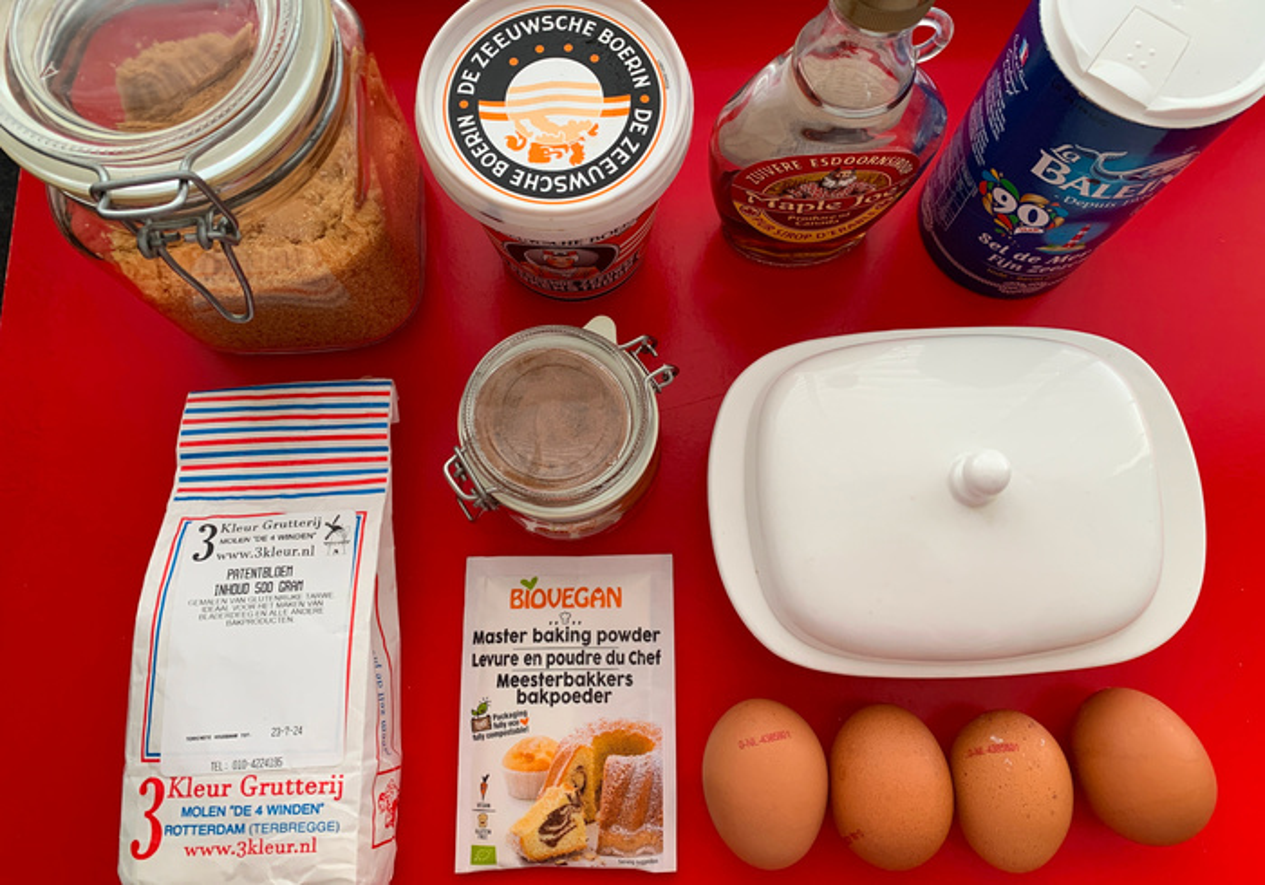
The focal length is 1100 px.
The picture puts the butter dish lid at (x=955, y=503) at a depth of 35.0cm.
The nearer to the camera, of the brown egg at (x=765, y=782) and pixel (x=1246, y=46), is pixel (x=1246, y=46).
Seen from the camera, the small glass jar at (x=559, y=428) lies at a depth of 38.2cm.
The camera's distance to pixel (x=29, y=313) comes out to 43.4cm.
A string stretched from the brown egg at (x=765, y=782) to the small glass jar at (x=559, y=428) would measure 13.7cm.
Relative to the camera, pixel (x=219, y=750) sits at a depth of 37.3cm.
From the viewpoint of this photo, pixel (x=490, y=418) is 38.1cm away.
